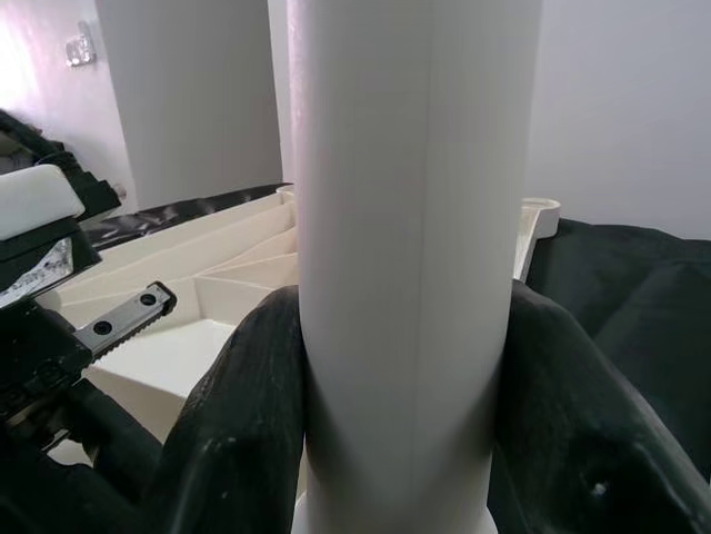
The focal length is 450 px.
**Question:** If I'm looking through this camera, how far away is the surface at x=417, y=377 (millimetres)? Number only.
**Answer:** 64

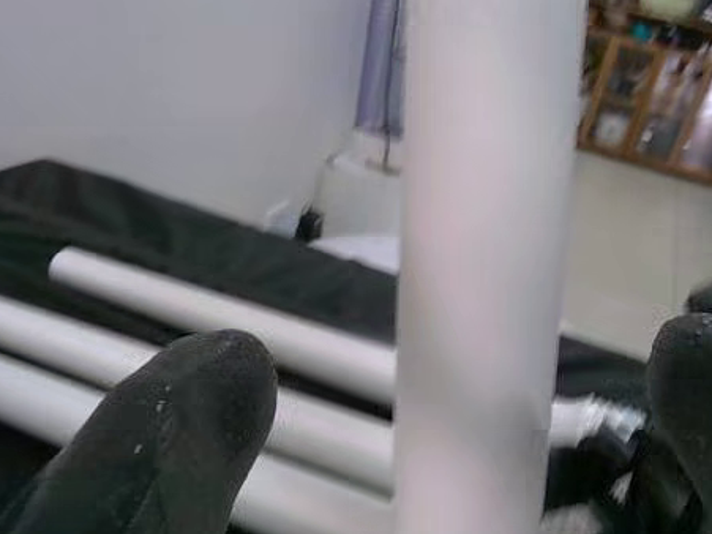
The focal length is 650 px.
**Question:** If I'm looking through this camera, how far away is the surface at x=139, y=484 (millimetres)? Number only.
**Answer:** 61

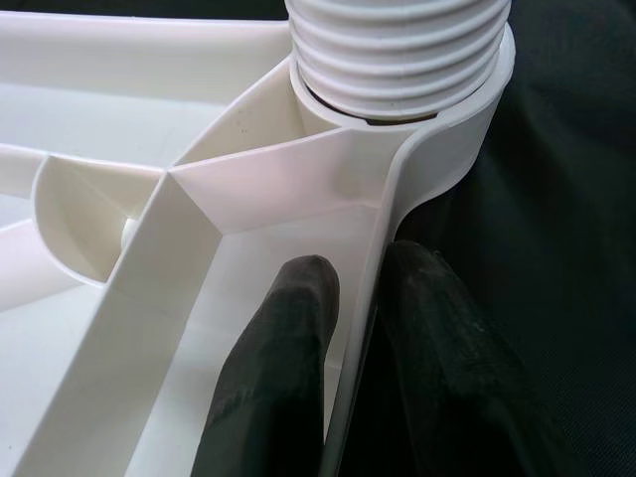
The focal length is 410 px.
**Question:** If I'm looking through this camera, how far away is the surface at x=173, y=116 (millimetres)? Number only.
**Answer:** 188

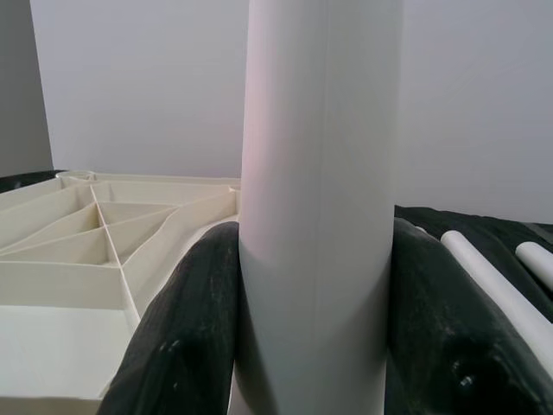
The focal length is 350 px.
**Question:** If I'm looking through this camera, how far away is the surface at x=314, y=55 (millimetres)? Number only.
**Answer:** 67

